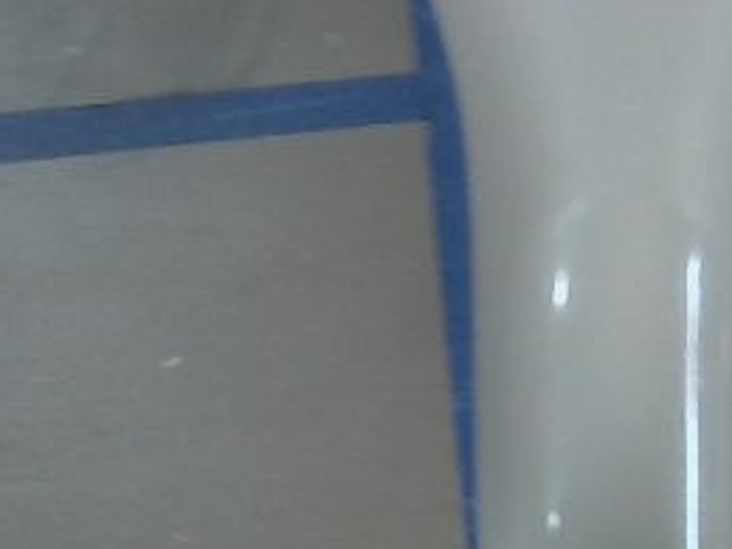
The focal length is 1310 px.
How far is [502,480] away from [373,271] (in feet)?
0.52

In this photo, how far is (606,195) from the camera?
0.365ft

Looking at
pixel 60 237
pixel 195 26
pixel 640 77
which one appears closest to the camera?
pixel 640 77

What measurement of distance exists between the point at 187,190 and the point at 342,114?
35 millimetres

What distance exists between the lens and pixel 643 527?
0.11 meters

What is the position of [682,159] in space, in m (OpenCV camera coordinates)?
(0.027, -0.010, 0.111)

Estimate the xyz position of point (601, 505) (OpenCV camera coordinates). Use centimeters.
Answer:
(2.1, 2.0, 11.4)

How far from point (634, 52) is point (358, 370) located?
186 mm

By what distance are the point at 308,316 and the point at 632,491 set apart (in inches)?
6.84

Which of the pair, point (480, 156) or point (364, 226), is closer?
point (480, 156)

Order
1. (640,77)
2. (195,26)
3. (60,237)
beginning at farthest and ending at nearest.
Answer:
1. (60,237)
2. (195,26)
3. (640,77)

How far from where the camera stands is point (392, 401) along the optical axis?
0.29m

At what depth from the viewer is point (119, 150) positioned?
265mm

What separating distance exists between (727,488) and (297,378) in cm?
18.0

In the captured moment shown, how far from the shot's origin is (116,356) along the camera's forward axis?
0.29 meters

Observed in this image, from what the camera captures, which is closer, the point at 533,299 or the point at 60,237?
the point at 533,299

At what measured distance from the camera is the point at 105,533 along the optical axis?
1.033ft

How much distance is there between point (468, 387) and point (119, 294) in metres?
0.08

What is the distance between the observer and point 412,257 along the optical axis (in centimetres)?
27.5

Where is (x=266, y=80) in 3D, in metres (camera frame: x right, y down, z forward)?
(-0.019, -0.036, 0.257)

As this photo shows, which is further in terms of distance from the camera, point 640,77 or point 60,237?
point 60,237

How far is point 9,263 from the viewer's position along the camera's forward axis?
27.8 cm

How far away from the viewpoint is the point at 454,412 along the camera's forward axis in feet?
0.96
